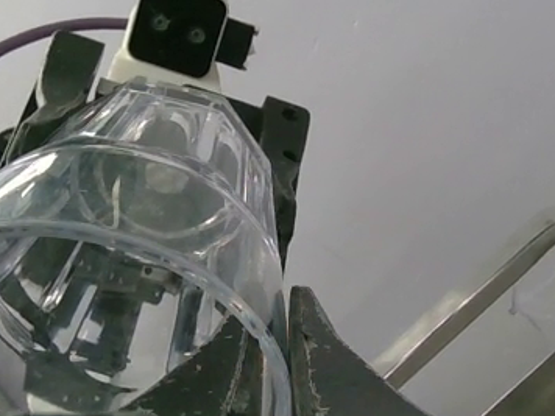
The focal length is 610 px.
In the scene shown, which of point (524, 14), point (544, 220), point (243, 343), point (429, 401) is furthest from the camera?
point (524, 14)

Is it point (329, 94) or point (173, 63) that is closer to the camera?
point (173, 63)

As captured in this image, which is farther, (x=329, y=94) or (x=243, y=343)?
(x=329, y=94)

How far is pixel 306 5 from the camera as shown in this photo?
67.8 centimetres

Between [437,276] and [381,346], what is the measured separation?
0.377ft

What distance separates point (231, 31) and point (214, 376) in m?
0.236

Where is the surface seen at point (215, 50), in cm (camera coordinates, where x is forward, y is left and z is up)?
(29.9, 3.0, 7.6)

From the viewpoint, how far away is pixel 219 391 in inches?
3.41

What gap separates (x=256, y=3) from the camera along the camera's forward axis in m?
0.677

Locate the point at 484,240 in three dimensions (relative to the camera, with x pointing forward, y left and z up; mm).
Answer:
(749, -256, -41)

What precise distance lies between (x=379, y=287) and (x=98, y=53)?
562 mm

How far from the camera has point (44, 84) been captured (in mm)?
231

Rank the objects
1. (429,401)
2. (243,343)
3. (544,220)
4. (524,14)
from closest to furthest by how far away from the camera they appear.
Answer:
(429,401) → (243,343) → (544,220) → (524,14)

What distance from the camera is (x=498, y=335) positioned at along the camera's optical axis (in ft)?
2.565

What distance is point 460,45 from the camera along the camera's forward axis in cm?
69.4

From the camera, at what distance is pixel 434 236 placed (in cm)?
74.5

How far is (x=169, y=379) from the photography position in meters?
0.090

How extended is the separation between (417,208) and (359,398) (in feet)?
2.203

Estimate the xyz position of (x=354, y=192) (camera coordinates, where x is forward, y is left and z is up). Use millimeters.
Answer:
(729, -92, 18)

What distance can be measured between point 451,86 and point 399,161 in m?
0.104

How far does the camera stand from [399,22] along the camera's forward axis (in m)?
0.686

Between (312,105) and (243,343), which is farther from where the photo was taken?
(312,105)

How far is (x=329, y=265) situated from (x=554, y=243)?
1.598ft
